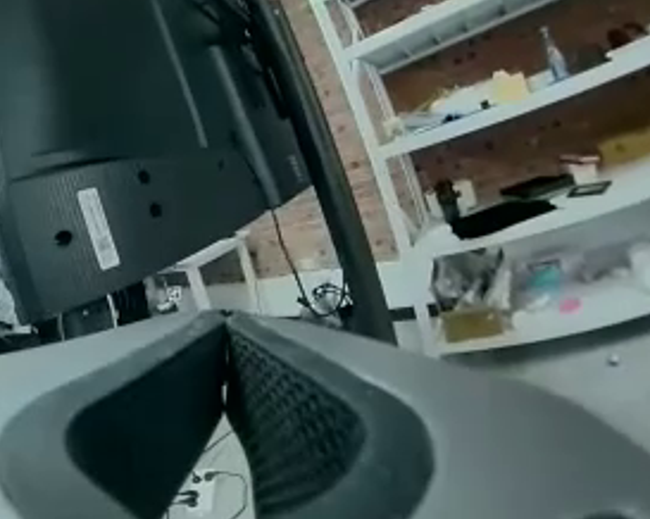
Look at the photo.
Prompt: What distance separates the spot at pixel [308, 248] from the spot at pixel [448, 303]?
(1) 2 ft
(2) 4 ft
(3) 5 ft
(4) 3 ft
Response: 2

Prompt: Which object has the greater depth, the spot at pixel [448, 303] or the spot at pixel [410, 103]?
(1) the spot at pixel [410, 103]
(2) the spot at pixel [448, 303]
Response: 1

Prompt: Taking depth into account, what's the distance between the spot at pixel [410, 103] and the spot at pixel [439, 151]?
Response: 1 ft

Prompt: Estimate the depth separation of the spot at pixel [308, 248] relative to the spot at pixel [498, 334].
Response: 3 ft

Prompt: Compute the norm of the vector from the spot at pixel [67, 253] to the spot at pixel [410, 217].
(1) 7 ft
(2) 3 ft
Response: 1

